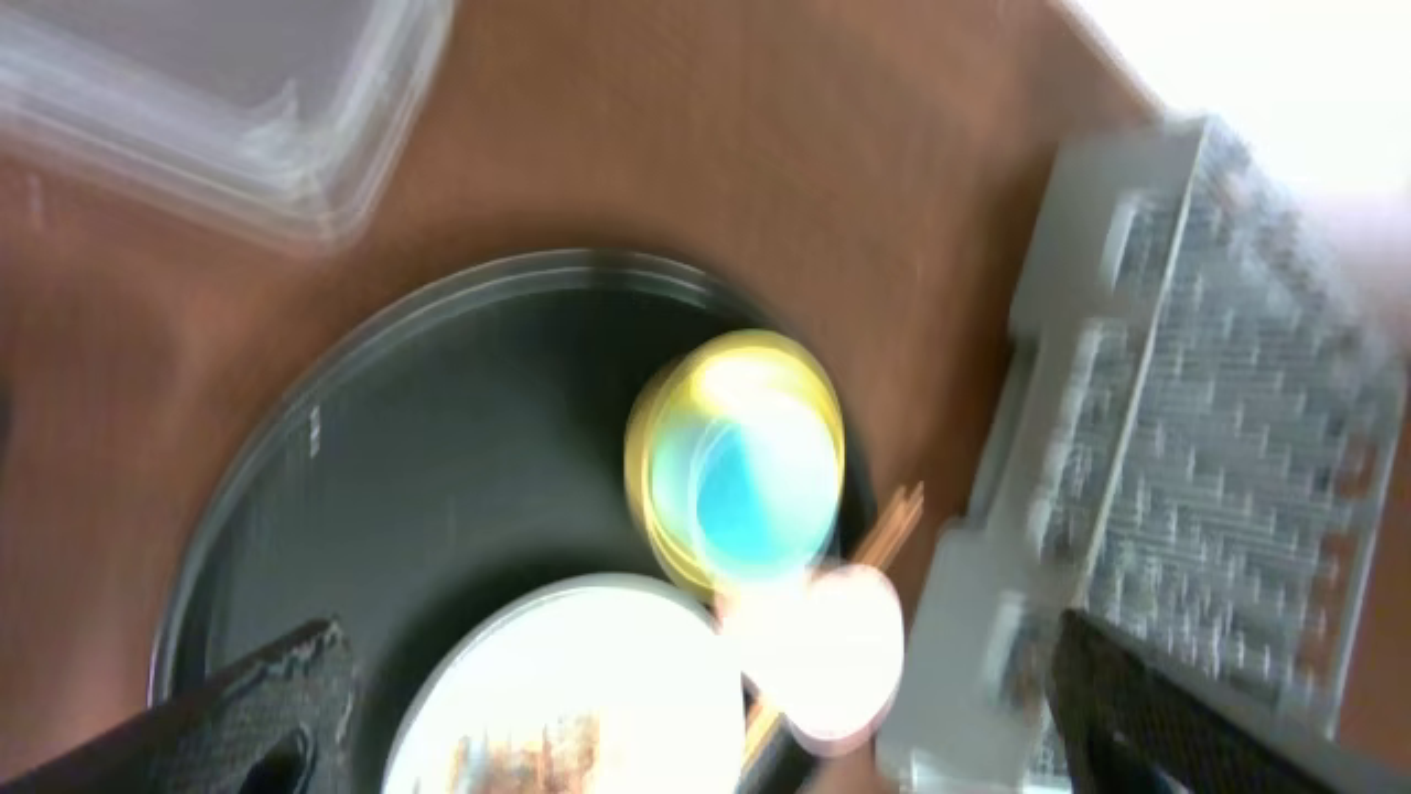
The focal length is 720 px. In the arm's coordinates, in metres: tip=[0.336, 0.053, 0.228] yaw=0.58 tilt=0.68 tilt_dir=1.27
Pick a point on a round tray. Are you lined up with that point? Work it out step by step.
Round tray: at (419, 497)
Going straight down, the gripper lands at: (403, 454)
Error right in the picture ≈ 0.007 m
Error up in the picture ≈ -0.019 m
Picture right, in the arm's axes = (cos(yaw), sin(yaw)) = (cos(0.58), sin(0.58)) = (0.836, 0.548)
Picture up, in the arm's axes = (-sin(yaw), cos(yaw)) = (-0.548, 0.836)
Move = error right × picture right + error up × picture up = 0.007 × (0.836, 0.548) + (-0.019) × (-0.548, 0.836) = (0.016, -0.012) m
Target = tip + move = (0.336, 0.053) + (0.016, -0.012) = (0.352, 0.041) m
Length of the move = √(0.016² + (-0.012)²) = 0.02000 m
Lined up (within 0.02 m)? 0.02000 ≥ 0.02, so no
